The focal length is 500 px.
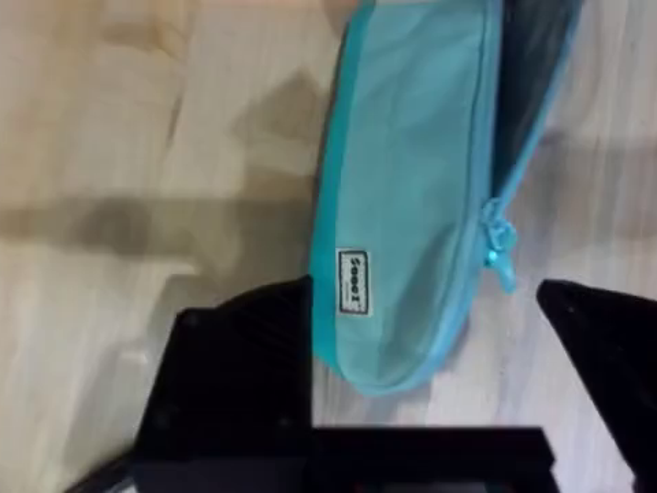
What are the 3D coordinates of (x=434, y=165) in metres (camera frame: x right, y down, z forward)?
(0.047, -0.036, 0.225)

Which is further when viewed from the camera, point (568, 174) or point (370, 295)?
point (568, 174)

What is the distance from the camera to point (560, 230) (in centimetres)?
33.8

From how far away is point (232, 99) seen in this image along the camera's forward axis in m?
0.282

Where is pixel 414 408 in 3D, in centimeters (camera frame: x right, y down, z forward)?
(5.2, 9.9, 30.5)

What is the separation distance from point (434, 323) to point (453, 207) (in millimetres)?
54

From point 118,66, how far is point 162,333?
0.478ft

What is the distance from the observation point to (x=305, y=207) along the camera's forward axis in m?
0.291

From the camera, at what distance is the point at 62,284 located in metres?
0.255

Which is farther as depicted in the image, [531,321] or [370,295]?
[531,321]

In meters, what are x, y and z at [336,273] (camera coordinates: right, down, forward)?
(0.004, 0.014, 0.258)

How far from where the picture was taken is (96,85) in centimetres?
26.2

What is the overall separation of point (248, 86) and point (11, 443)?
22.6 cm

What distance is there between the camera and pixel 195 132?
0.276m

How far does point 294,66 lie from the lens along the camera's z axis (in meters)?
0.292

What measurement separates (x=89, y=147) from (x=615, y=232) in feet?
1.114

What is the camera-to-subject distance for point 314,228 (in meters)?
0.274

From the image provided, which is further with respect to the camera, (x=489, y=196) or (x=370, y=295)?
(x=370, y=295)

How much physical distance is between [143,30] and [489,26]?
0.179 meters

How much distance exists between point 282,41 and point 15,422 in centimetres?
25.0

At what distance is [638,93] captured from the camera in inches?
14.23

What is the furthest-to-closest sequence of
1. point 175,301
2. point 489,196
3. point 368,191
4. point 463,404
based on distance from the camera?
point 463,404
point 175,301
point 368,191
point 489,196

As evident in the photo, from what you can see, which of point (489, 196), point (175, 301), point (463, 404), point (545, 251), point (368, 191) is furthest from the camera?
point (545, 251)
